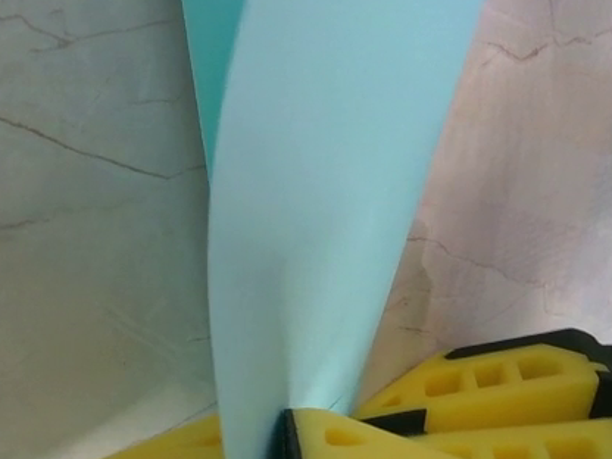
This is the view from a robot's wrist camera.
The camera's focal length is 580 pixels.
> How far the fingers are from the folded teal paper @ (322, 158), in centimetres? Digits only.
5.0
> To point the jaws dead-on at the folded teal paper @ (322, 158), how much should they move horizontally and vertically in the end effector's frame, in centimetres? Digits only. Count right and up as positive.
[0.9, 3.5]
